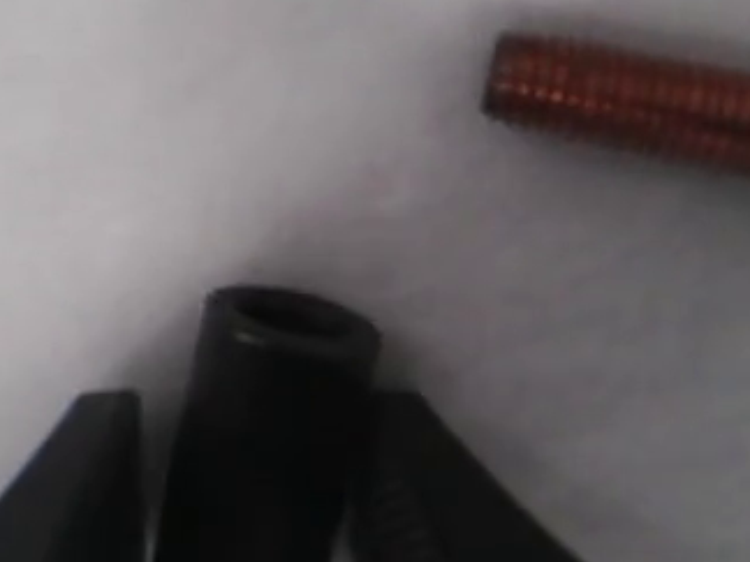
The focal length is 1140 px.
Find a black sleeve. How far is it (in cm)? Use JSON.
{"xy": [265, 533], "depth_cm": 10.7}
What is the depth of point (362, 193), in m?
0.12
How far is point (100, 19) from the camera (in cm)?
11.7
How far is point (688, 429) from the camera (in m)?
0.12
